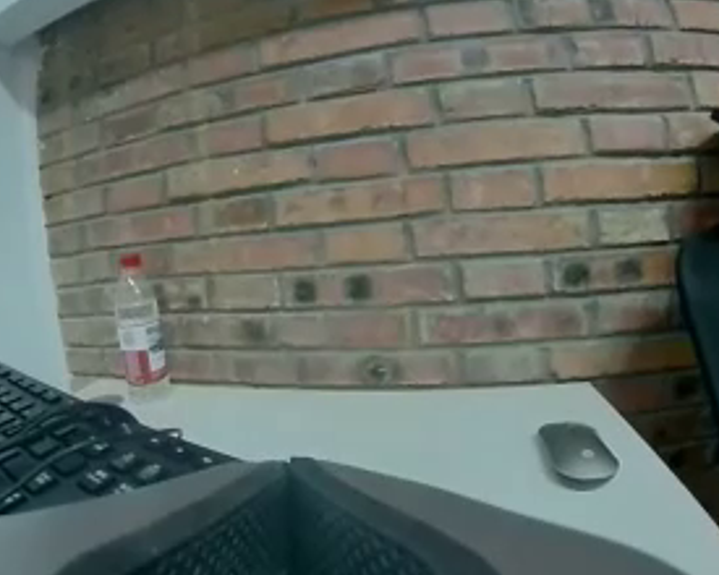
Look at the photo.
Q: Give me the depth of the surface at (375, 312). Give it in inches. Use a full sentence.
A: The surface at (375, 312) sits 22.3 inches from the camera.
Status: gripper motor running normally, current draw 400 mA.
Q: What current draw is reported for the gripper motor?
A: The reported current draw of the gripper motor is 400 mA.
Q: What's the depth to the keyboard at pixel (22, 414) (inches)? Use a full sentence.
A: The photo places the keyboard at pixel (22, 414) at a depth of 8.1 inches.
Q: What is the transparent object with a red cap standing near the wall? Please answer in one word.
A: Bottle
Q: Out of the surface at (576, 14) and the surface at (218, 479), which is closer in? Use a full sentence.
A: In this photo, of the surface at (576, 14) and the surface at (218, 479), the one closer to the camera is the surface at (218, 479).
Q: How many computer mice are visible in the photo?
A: There is one computer mouse visible.
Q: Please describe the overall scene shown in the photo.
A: The photo shows a white table placed against a brick wall. A clear bottle with a red cap, a black keyboard with a cable lying across it, and a grey computer mouse rest on the table. Part of the dark gripper is visible along the bottom edge.
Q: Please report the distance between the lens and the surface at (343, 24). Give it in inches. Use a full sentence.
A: The depth of the surface at (343, 24) is 20.1 inches.
